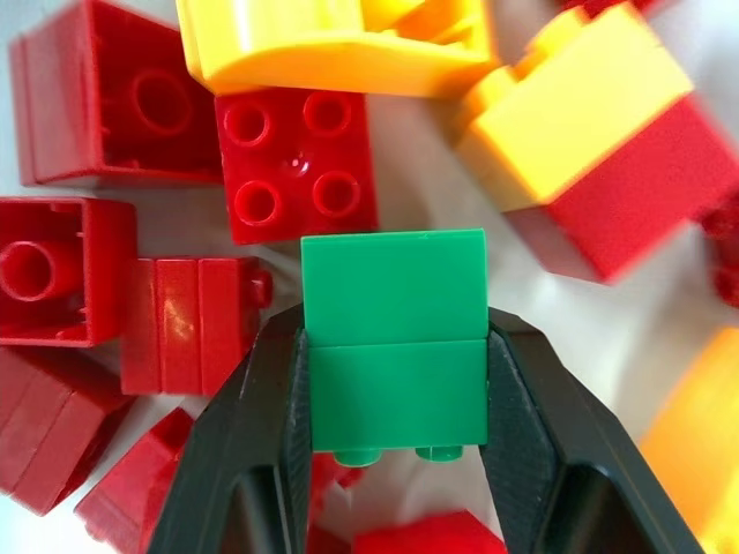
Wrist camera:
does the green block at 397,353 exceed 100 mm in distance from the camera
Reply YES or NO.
NO.
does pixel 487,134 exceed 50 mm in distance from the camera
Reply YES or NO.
YES.
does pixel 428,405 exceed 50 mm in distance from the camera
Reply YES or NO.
YES.
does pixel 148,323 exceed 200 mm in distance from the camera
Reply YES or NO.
NO.
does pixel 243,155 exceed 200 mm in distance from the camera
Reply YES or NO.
NO.
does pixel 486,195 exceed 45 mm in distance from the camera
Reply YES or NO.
YES.
